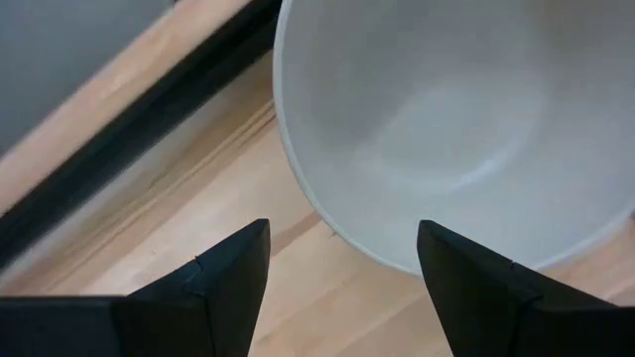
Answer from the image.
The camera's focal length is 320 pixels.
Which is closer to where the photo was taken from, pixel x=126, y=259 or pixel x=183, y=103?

pixel x=183, y=103

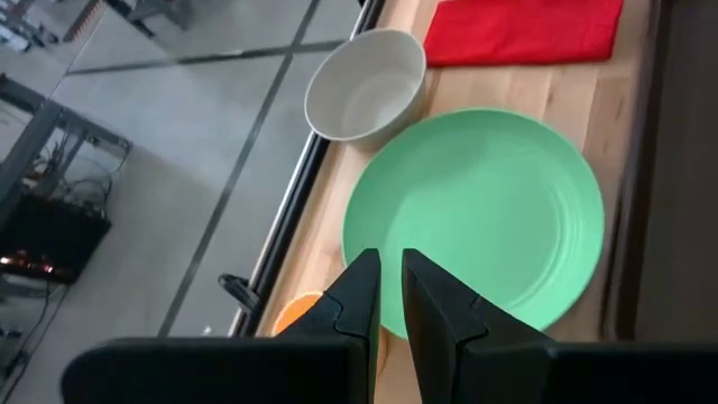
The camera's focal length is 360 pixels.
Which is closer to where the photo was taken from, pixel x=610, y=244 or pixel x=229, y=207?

pixel x=610, y=244

